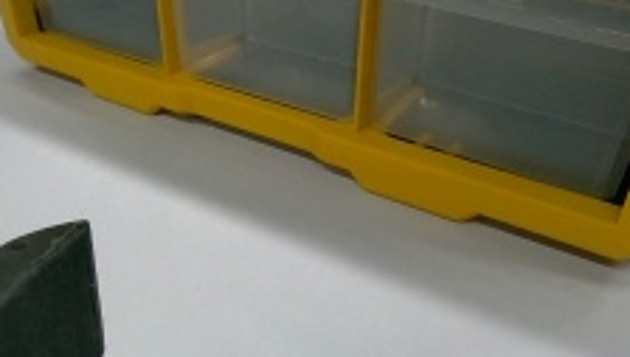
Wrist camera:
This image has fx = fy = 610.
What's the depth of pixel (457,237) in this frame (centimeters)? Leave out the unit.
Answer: 26.2
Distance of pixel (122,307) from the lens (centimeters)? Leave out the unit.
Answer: 22.6
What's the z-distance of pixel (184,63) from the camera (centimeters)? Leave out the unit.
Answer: 34.2
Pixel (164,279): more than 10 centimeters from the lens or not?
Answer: Yes
